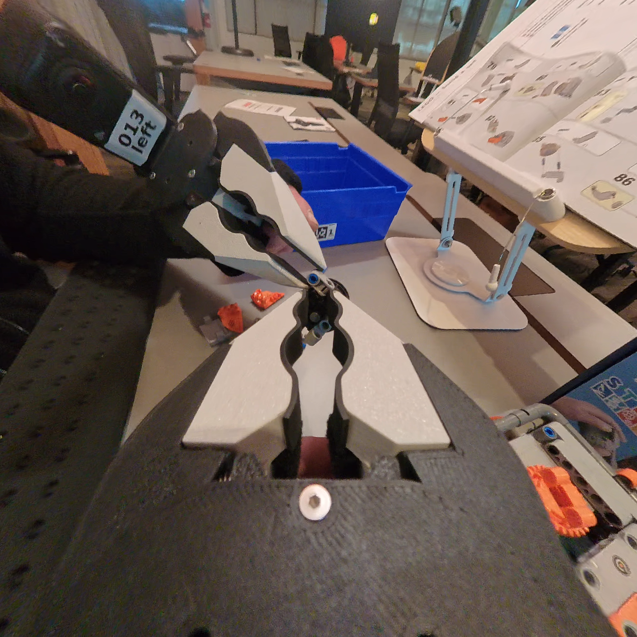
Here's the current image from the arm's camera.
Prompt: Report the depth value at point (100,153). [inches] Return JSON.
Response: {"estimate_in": 24.6}

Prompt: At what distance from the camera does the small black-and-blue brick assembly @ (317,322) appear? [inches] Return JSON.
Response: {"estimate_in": 5.8}

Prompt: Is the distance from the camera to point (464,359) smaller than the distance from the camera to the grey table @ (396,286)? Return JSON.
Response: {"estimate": true}

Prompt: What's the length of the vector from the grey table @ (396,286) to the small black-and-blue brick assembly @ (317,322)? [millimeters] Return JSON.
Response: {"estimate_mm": 295}

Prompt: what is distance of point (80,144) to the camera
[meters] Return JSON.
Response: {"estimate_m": 0.557}

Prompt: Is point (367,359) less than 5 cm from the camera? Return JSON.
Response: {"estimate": false}

